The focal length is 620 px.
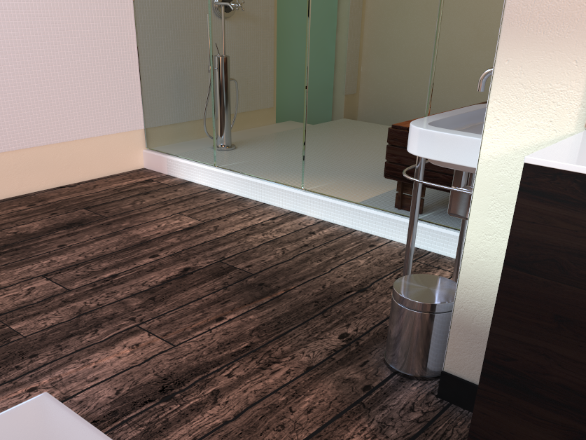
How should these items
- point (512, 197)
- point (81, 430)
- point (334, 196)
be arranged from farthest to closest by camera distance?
1. point (334, 196)
2. point (512, 197)
3. point (81, 430)

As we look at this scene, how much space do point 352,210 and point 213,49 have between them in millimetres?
1223

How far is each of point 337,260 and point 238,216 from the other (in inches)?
29.3

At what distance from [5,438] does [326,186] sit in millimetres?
2663

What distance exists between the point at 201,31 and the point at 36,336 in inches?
81.1

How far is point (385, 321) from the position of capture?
227 centimetres

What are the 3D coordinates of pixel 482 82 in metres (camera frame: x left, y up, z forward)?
(-0.59, 0.43, 1.96)

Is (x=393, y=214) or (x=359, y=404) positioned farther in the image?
(x=393, y=214)

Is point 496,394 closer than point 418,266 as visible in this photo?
Yes

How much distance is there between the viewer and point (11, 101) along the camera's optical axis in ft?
11.2

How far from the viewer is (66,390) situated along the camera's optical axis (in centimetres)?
184

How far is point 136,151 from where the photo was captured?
4136mm

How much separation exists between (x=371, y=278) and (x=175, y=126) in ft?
6.14

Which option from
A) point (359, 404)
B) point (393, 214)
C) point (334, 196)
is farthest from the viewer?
point (334, 196)

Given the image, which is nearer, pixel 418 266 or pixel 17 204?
pixel 418 266

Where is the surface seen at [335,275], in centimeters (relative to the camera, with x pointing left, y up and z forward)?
(-18, -24, 264)

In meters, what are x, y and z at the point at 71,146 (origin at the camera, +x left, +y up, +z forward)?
(1.33, 0.44, 3.76)

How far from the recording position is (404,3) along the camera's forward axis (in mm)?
2705

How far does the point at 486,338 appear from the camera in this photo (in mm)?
1672

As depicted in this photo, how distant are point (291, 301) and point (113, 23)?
7.51 feet

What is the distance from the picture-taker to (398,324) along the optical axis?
6.19 feet

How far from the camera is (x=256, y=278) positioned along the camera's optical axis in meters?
2.59

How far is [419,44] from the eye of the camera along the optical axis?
270cm
